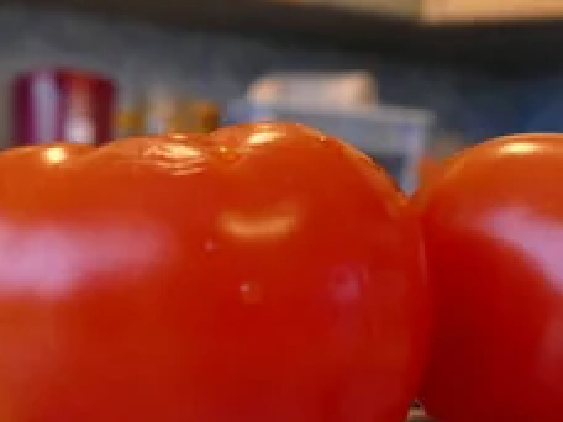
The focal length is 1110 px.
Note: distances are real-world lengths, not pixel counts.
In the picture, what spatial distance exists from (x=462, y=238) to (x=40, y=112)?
6.31 ft

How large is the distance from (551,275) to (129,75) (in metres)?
2.17

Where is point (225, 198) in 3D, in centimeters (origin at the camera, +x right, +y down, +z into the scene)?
(-1, 0, 23)

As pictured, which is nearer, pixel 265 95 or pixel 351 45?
pixel 265 95

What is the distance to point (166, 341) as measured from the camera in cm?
22

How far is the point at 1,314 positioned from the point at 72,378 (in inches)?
0.8

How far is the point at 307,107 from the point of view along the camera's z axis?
221 centimetres

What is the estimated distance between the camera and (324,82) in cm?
228

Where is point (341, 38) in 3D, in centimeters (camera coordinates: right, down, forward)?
(14, -39, 255)

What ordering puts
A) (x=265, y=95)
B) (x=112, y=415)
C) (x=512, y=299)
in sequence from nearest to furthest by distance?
1. (x=112, y=415)
2. (x=512, y=299)
3. (x=265, y=95)

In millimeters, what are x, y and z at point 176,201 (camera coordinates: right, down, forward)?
(-21, -2, 227)

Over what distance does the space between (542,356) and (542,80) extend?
2729 mm

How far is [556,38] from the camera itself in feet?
8.47

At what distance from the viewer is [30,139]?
84.5 inches

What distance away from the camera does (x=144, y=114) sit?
229 centimetres

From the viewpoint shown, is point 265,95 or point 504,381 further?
point 265,95

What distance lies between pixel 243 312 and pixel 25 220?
0.16 ft

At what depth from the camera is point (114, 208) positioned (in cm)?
23

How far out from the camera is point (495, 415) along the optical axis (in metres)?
0.29

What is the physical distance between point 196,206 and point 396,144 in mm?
2125

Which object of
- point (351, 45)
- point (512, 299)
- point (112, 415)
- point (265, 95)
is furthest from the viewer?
point (351, 45)

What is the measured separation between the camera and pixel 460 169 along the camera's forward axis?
30 centimetres

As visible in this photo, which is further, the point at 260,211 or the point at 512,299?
the point at 512,299
